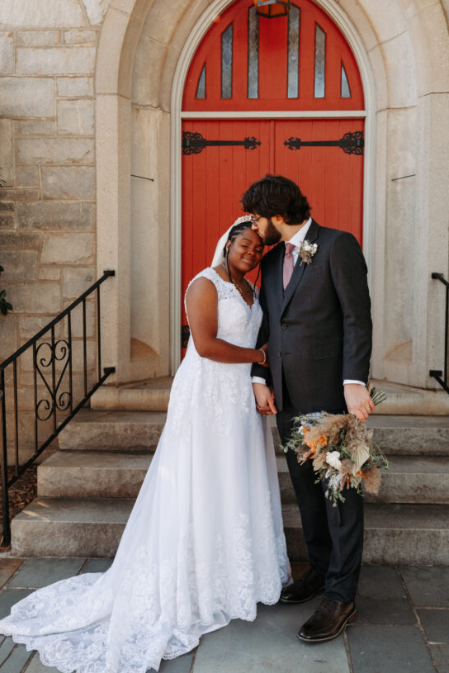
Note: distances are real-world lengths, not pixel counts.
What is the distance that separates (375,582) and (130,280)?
9.07ft

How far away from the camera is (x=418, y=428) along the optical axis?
4283 mm

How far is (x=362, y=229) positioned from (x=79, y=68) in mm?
2386

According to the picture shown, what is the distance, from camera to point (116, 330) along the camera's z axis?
4848 mm

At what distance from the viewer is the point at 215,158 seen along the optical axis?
514 centimetres

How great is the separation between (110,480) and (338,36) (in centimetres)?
364

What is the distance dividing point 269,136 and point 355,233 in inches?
39.2

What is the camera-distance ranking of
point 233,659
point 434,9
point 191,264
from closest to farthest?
point 233,659 < point 434,9 < point 191,264

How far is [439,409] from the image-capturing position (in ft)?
15.2

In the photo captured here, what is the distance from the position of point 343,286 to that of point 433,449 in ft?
6.41

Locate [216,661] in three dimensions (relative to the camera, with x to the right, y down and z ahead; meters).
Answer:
(-0.03, 1.29, 2.73)

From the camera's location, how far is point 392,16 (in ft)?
15.5

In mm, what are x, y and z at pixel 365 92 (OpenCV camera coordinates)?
(1069, -1851, 4980)

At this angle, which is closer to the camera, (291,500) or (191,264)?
(291,500)

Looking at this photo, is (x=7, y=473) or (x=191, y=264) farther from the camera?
(x=191, y=264)

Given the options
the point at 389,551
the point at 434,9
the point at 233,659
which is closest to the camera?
the point at 233,659

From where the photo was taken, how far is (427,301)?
4.66 metres

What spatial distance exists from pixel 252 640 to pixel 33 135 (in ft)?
12.0

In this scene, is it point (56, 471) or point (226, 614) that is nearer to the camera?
point (226, 614)

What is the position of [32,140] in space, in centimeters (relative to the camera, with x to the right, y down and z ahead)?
(-138, -141, 481)

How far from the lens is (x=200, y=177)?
517cm

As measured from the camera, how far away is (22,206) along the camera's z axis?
4.88 meters

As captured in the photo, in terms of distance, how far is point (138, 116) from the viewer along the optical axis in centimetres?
495
